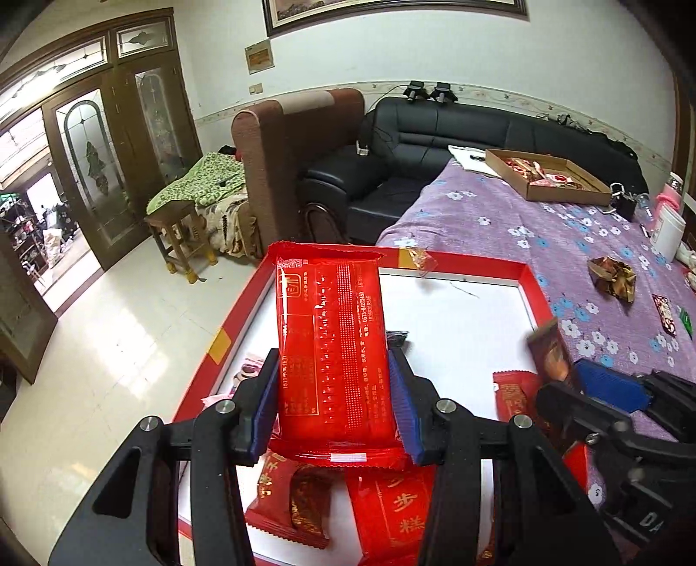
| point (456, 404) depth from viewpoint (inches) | 3 |
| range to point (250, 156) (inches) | 42 |
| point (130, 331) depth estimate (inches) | 50 |
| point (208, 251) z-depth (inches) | 63 |
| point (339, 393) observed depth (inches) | 4 |
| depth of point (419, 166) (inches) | 51 |
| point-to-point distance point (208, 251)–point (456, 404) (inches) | 70 |
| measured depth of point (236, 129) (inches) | 39 |
